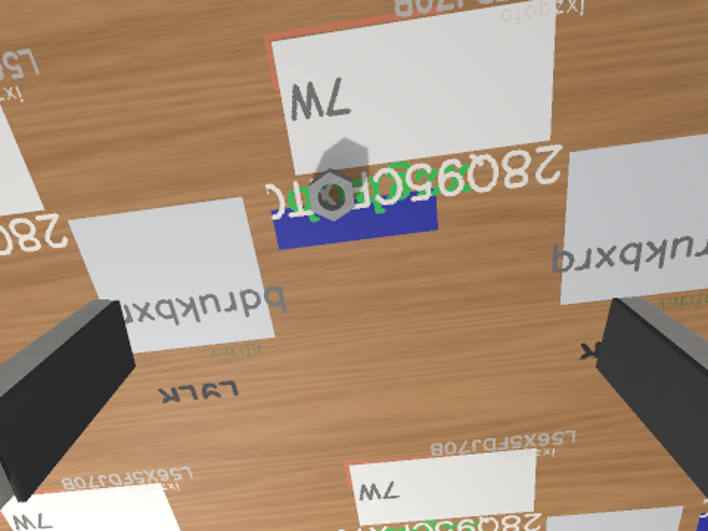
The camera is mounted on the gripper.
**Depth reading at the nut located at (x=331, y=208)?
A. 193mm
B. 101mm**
A

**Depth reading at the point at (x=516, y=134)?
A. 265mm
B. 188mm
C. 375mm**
B

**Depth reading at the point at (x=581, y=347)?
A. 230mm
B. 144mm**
A

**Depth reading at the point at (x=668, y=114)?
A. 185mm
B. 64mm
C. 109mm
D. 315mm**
A

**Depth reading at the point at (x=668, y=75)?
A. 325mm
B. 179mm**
B

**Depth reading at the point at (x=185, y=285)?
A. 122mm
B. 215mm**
B

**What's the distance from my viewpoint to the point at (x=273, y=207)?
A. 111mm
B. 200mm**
B

